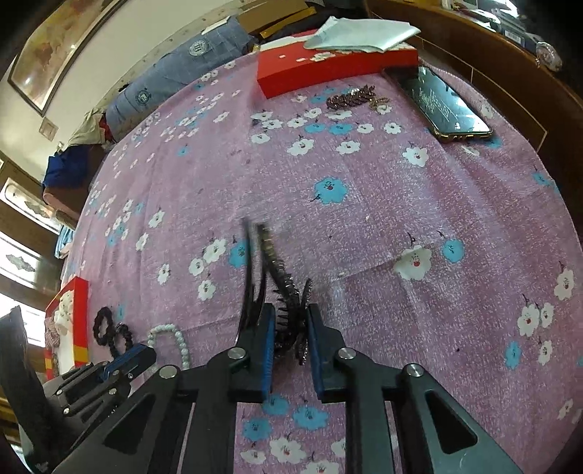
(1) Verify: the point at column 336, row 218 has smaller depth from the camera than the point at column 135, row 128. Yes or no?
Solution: yes
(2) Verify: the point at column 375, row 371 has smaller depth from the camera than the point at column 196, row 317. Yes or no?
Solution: yes
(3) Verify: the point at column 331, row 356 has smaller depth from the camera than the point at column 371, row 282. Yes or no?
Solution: yes
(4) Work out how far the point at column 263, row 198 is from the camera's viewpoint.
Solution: 0.194 meters from the camera.
